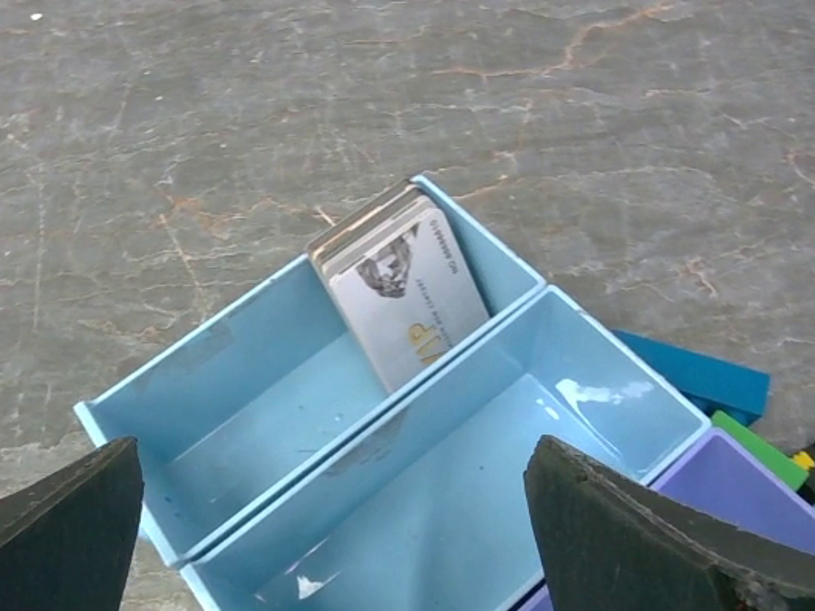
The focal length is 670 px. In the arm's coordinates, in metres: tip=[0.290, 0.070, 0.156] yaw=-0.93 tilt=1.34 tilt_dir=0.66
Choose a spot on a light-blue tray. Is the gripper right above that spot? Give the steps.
Light-blue tray: pixel (354, 587)
Going straight down, the gripper lands at: (375, 564)
Offset right in the picture ≈ -0.009 m
Offset up in the picture ≈ -0.008 m
Picture right, in the arm's axes = (cos(yaw), sin(yaw)) = (cos(-0.93), sin(-0.93)) = (0.598, -0.802)
Picture up, in the arm's axes = (-sin(yaw), cos(yaw)) = (0.802, 0.598)
Move = offset right · picture right + offset up · picture up = -0.009 · (0.598, -0.802) + (-0.008) · (0.802, 0.598) = (-0.012, 0.002) m
Target = tip + move = (0.290, 0.070) + (-0.012, 0.002) = (0.278, 0.072) m
Distance to move = √((-0.012)² + 0.002²) = 0.012 m
Lined up (within 0.02 m)? 0.012 < 0.02, so yes
